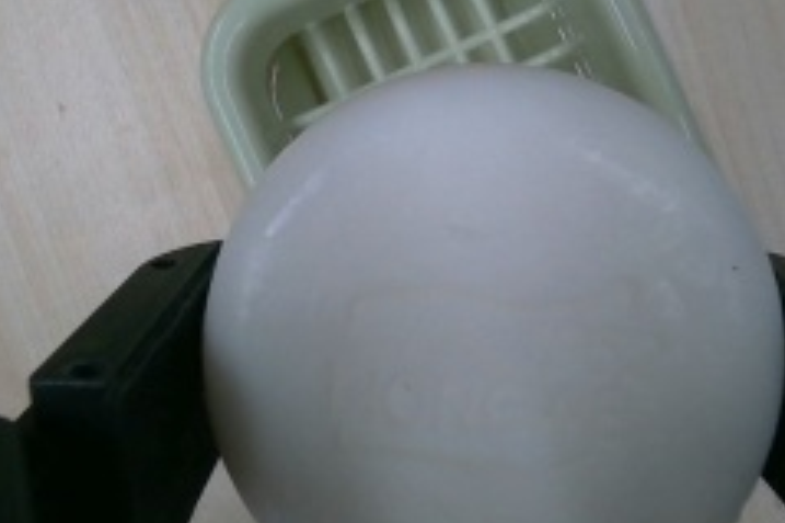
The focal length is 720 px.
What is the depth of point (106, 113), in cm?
17.2
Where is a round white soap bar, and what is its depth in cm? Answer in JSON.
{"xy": [494, 314], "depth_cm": 6.5}
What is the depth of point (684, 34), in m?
0.169
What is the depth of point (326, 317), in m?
0.068
